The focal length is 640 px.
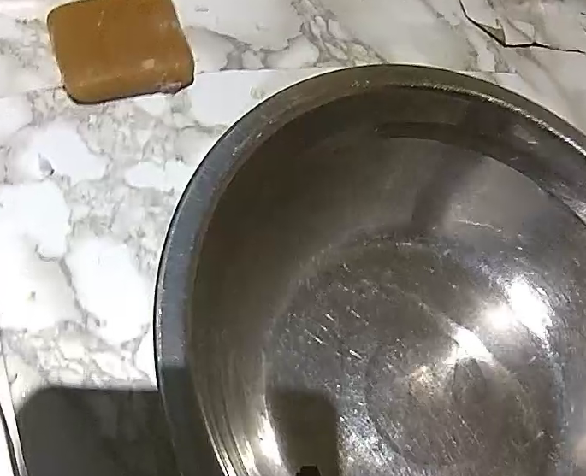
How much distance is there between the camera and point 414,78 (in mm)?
186

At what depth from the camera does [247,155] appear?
0.163 meters

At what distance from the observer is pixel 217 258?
0.158 meters

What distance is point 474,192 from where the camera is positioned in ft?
0.669

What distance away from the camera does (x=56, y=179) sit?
208mm

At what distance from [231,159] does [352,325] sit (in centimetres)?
6.3

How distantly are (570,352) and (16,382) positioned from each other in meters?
0.179

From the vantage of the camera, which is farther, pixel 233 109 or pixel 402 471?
pixel 233 109

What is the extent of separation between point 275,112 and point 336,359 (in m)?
0.072

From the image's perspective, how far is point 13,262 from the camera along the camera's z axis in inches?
7.49

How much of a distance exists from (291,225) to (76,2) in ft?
0.439

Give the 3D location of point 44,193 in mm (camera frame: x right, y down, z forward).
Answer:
(-83, -17, 205)

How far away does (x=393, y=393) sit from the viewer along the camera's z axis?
187 millimetres

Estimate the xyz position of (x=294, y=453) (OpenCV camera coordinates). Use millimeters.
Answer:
(1, 58, 166)

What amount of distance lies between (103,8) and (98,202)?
3.27 inches

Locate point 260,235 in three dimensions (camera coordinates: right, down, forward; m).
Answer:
(-0.009, -0.001, 0.172)

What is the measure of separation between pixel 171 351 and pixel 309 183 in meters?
0.066

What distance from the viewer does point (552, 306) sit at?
20.6cm

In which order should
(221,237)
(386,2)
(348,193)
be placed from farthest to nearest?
(386,2), (348,193), (221,237)

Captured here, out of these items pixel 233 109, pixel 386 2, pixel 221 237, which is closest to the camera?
pixel 221 237

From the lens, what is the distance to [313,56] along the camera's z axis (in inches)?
10.59

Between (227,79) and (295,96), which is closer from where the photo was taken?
(295,96)
